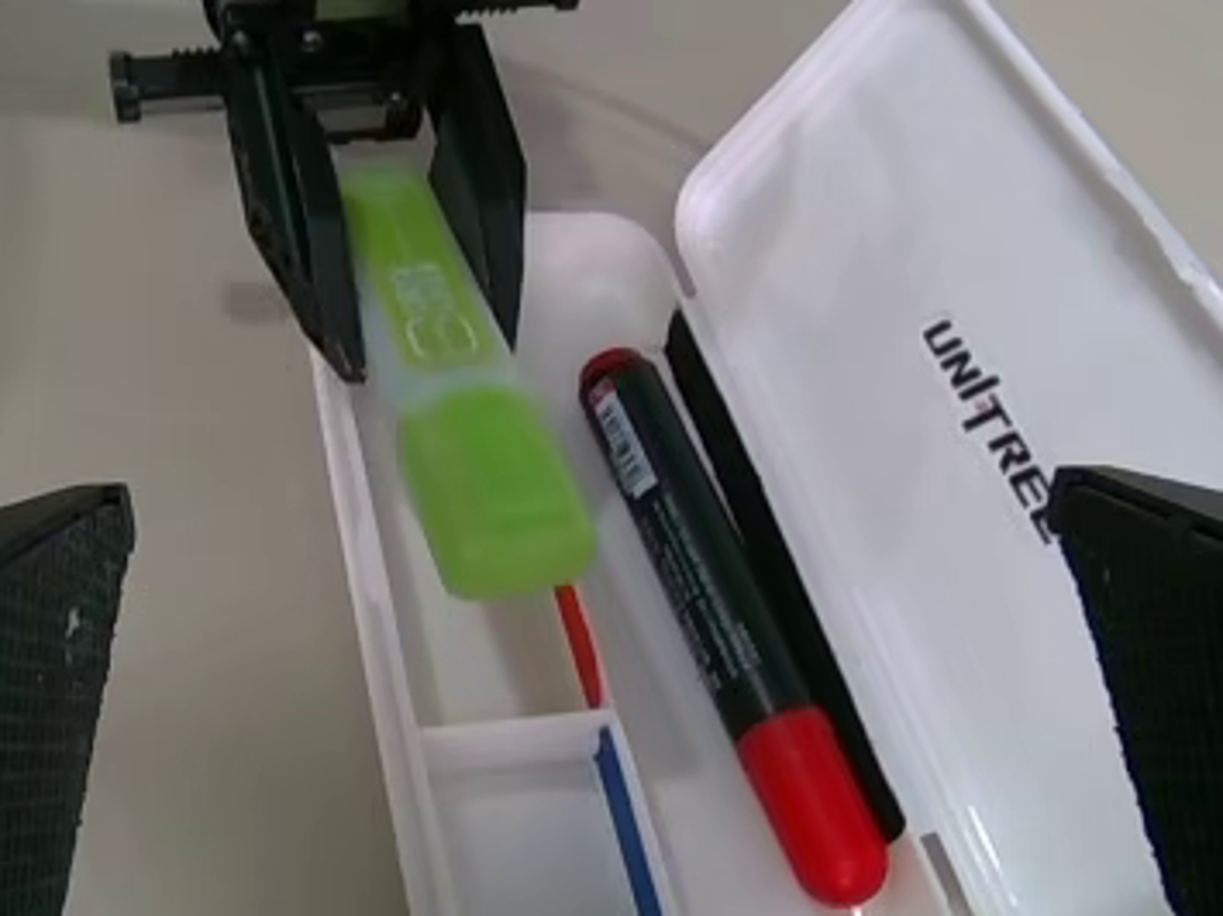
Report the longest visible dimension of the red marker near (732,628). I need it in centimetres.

12.8 centimetres

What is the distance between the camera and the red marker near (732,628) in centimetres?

26.6 centimetres

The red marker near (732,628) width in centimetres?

1.8 centimetres

